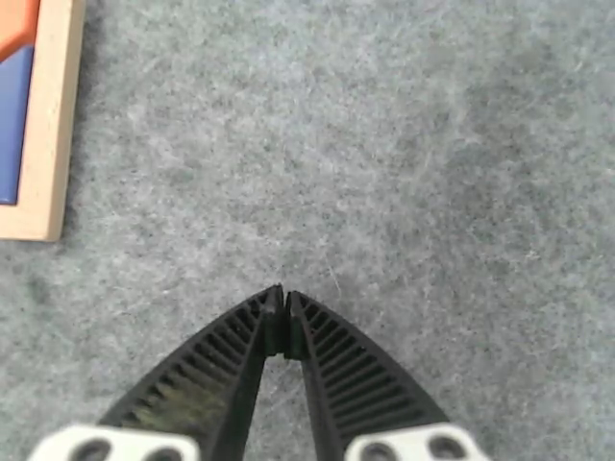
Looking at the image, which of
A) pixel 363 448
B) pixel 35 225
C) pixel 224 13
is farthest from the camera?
pixel 224 13

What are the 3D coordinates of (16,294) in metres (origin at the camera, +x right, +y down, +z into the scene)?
(-0.086, 0.021, 0.132)

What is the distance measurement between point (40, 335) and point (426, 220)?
12.4 cm

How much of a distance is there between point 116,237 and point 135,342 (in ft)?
0.107

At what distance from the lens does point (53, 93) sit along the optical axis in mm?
129

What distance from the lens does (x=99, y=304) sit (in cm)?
13.3

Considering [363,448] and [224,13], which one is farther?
[224,13]

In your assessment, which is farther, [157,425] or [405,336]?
[405,336]

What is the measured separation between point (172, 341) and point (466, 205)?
10.3cm

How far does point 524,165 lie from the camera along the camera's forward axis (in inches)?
5.81

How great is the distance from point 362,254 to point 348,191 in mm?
21

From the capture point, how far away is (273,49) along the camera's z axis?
5.76 inches

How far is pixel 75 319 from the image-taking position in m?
0.132

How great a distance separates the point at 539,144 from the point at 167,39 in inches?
5.07

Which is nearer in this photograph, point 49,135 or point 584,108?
point 49,135

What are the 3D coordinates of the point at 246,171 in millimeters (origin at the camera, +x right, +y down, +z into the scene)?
(-18, -17, 141)

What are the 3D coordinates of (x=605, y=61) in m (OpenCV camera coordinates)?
(0.106, -0.057, 0.152)

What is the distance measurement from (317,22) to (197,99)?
0.048 meters

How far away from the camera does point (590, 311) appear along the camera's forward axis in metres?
0.144

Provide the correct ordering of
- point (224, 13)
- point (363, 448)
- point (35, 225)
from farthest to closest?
point (224, 13) > point (35, 225) > point (363, 448)

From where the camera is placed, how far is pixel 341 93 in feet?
0.481

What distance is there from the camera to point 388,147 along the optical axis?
145 mm

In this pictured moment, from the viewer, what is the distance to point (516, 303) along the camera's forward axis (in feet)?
0.467
